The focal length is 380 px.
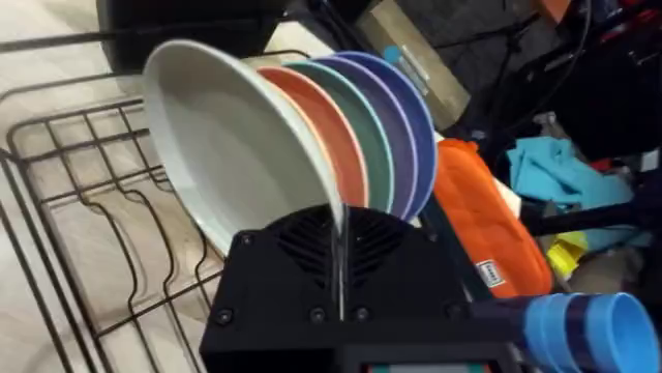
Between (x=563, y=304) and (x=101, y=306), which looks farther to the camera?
(x=563, y=304)

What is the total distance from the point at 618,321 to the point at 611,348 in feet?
0.160

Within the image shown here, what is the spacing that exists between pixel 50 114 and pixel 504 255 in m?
0.513

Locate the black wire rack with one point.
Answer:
[94,260]

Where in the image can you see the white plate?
(233,140)

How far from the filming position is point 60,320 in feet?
0.946

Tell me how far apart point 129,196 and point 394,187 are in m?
0.232

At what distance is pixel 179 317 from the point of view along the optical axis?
329mm

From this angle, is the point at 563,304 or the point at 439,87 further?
the point at 439,87

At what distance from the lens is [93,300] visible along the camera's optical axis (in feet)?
0.989

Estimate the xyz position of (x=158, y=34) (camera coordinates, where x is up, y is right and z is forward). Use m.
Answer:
(0.115, -0.139, 0.297)

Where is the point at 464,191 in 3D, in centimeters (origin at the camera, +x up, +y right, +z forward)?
(-1.3, 16.5, 48.3)

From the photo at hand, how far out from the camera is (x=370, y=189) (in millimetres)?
294

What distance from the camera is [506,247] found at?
1.593 ft

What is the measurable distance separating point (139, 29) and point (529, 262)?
0.482 m

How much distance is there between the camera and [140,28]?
0.282m

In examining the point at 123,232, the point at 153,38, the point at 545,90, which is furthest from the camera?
the point at 545,90

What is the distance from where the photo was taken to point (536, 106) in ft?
6.805

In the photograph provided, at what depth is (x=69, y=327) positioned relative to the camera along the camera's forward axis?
0.950 feet

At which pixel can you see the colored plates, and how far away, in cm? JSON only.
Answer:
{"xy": [383, 128], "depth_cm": 28.0}
